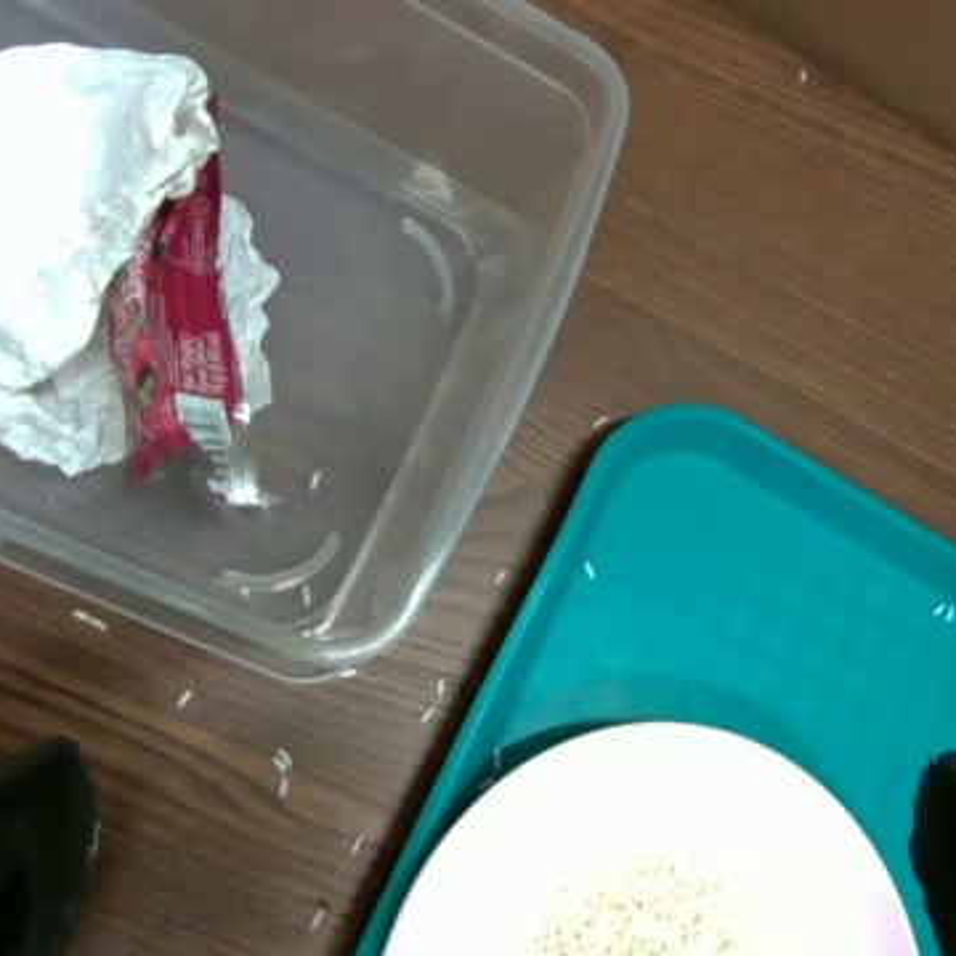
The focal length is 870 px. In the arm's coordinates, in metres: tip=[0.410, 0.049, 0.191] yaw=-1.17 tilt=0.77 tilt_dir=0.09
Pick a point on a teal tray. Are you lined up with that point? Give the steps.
Teal tray: pixel (750, 622)
Spot straight below the gripper: (325, 738)
Offset right in the image ≈ 0.155 m
Offset up in the image ≈ 0.043 m
Image right, in the arm's axes = (cos(yaw), sin(yaw)) = (cos(-1.17), sin(-1.17)) = (0.390, -0.921)
Image up, in the arm's axes = (-sin(yaw), cos(yaw)) = (0.921, 0.390)
Move = offset right · image right + offset up · image up = 0.155 · (0.390, -0.921) + 0.043 · (0.921, 0.390) = (0.100, -0.126) m
Goal = tip + move = (0.410, 0.049) + (0.100, -0.126) = (0.510, -0.077) m
Length of the move = √(0.100² + (-0.126)²) = 0.161 m
Lined up (within 0.02 m)? 0.161 ≥ 0.02, so no
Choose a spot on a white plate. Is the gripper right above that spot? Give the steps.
White plate: pixel (654, 795)
Spot straight below the gripper: (325, 738)
Offset right in the image ≈ 0.108 m
Offset up in the image ≈ -0.017 m
Image right, in the arm's axes = (cos(yaw), sin(yaw)) = (cos(-1.17), sin(-1.17)) = (0.390, -0.921)
Image up, in the arm's axes = (-sin(yaw), cos(yaw)) = (0.921, 0.390)
Move = offset right · image right + offset up · image up = 0.108 · (0.390, -0.921) + (-0.017) · (0.921, 0.390) = (0.026, -0.106) m
Goal = tip + move = (0.410, 0.049) + (0.026, -0.106) = (0.436, -0.057) m
Length of the move = √(0.026² + (-0.106)²) = 0.109 m
Lined up (within 0.02 m)? 0.109 ≥ 0.02, so no
